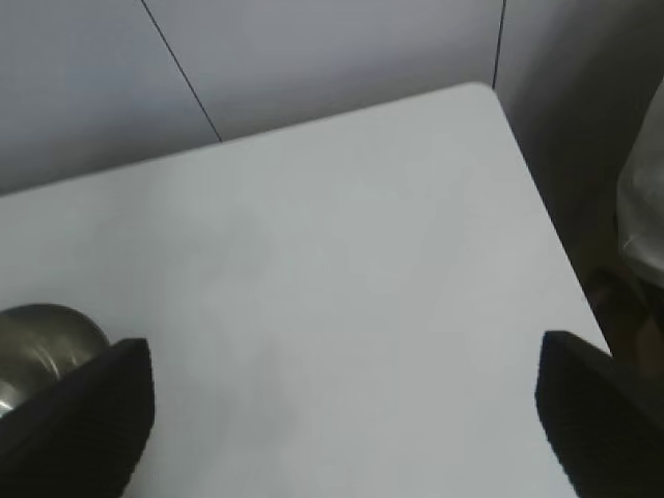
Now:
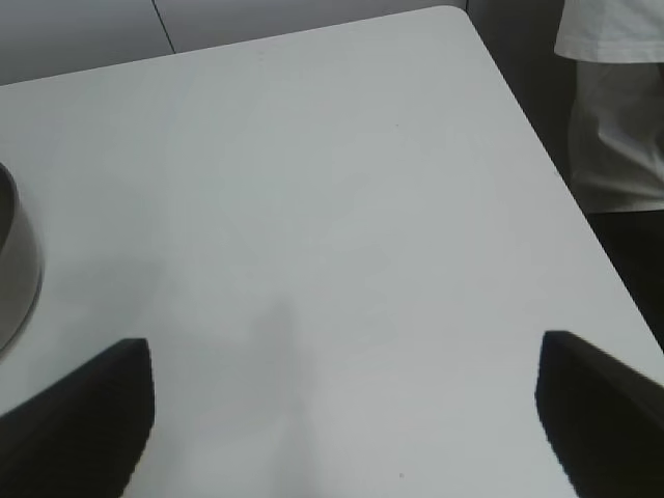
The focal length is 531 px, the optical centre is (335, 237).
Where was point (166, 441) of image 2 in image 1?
out of view
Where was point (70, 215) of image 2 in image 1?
hidden
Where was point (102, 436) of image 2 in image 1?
on the gripper
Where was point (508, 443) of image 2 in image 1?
out of view
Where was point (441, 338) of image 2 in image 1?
out of view
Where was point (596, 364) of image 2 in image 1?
on the gripper
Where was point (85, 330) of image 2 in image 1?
out of view
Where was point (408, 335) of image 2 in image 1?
out of view
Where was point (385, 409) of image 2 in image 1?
out of view
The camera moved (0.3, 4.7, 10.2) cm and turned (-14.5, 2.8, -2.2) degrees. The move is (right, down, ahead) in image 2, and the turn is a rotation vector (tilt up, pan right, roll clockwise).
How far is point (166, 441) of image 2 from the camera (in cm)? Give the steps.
Match in image 1: out of view, so can't triangulate
Depth ~ 33.6 cm
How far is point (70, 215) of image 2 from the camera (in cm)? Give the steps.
Match in image 1: hidden, so can't triangulate
Depth ~ 47.4 cm
